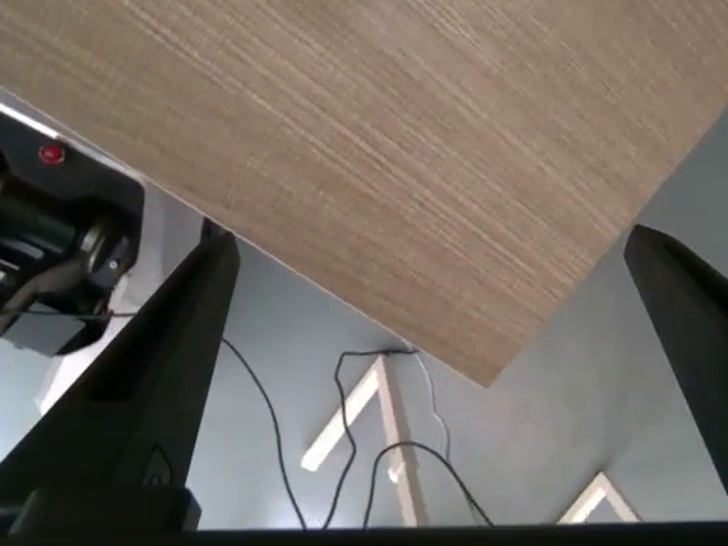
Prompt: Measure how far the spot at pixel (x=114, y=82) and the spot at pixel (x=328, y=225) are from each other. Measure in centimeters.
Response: 12.1 cm

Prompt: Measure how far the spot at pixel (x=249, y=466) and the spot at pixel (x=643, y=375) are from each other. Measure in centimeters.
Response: 103.6 cm

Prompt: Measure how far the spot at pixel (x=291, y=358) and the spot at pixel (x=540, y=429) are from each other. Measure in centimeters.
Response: 67.5 cm

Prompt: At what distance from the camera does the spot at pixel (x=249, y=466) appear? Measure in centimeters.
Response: 125.6 cm

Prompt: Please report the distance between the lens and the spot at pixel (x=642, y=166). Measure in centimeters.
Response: 27.8 cm

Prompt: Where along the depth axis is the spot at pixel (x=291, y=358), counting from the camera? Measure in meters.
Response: 1.166 m

